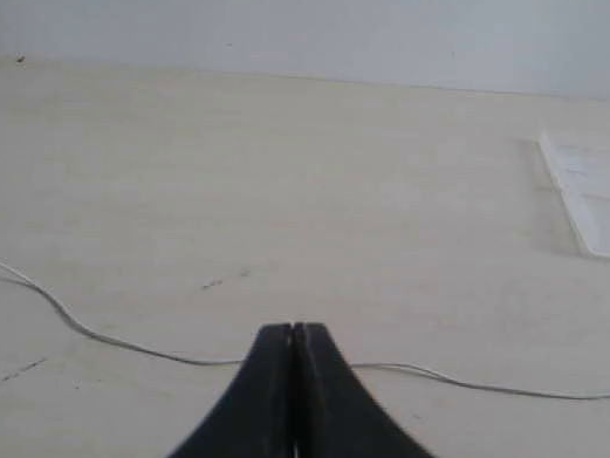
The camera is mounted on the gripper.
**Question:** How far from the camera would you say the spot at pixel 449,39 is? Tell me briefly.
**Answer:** The spot at pixel 449,39 sits 64.6 cm from the camera.

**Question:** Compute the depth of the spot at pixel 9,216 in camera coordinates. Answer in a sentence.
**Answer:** From where the picture was taken, the spot at pixel 9,216 is about 41.0 cm away.

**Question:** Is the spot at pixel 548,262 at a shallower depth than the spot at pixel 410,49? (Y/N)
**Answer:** Y

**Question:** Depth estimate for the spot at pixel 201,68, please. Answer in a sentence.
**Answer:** The z-distance from the camera to the spot at pixel 201,68 is 64.7 cm.

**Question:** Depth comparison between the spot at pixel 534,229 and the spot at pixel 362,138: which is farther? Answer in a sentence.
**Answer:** Between the spot at pixel 534,229 and the spot at pixel 362,138, the one lying at greater depth is the spot at pixel 362,138.

